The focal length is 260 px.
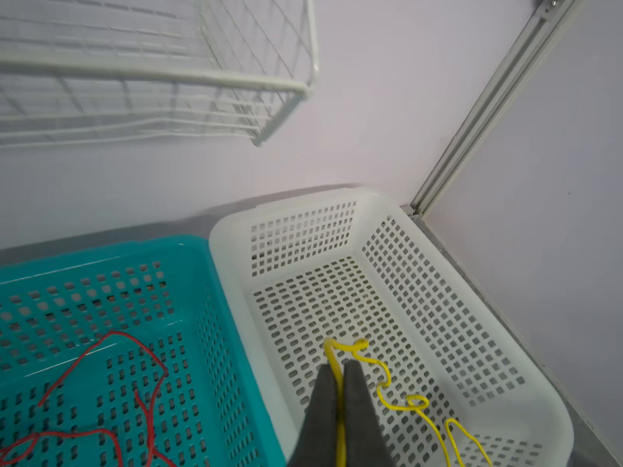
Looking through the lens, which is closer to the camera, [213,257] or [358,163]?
[213,257]

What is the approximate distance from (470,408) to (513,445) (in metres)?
0.073

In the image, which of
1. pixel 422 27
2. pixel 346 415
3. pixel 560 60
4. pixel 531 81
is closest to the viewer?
pixel 346 415

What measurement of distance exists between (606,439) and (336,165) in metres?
0.549

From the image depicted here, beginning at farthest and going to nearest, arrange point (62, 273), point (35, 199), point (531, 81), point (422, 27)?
point (531, 81), point (422, 27), point (35, 199), point (62, 273)

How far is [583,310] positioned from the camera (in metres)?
0.365

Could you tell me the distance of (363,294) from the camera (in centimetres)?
38.9

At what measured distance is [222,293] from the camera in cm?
24.7

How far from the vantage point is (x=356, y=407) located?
2.79 inches

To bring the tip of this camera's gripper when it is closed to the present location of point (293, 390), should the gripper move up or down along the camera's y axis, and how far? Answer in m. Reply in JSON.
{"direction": "down", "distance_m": 0.110}

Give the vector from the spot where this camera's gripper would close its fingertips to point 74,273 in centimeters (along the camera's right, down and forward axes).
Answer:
(-20.8, -1.8, 15.0)

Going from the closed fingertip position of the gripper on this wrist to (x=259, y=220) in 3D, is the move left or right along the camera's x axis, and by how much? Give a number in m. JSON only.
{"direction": "left", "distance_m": 0.067}

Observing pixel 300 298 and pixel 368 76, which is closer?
pixel 368 76

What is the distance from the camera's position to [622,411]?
34.3 centimetres

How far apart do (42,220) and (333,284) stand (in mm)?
322

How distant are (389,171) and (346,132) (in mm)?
148

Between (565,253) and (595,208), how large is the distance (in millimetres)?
74

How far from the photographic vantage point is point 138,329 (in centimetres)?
30.4

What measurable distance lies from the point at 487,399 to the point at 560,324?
0.223 m

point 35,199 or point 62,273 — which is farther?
point 35,199

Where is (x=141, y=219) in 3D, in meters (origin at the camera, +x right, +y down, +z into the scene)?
(-0.194, -0.015, 0.322)

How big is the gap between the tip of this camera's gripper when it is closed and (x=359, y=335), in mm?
273

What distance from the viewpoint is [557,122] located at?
1.157ft

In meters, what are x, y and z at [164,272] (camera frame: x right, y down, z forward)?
(-0.147, 0.036, 0.281)

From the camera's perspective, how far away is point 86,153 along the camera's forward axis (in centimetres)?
25.3

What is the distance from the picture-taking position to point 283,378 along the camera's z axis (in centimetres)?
29.8

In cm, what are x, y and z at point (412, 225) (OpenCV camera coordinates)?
(14.2, -1.1, 35.4)
